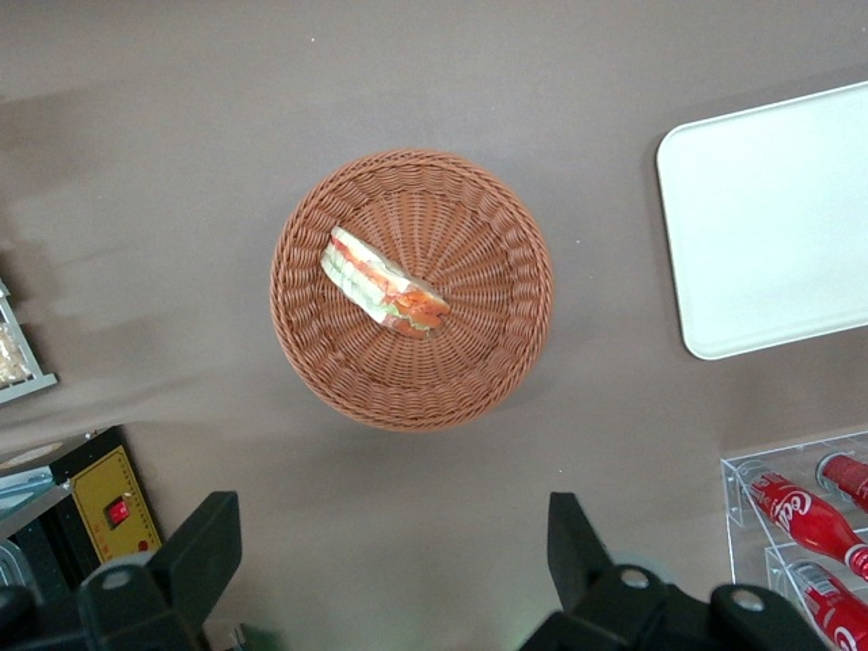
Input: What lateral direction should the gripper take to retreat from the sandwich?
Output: right
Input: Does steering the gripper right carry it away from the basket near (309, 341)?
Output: yes
